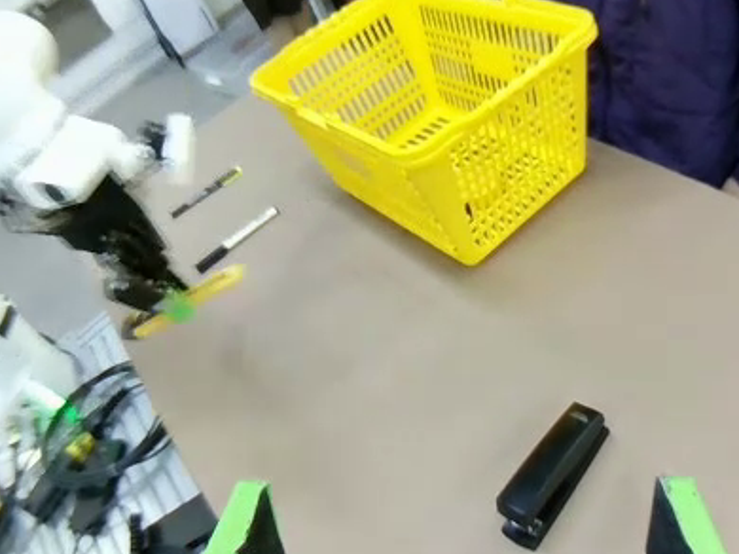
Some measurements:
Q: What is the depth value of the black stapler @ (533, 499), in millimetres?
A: 491mm
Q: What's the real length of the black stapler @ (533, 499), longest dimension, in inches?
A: 4.8in
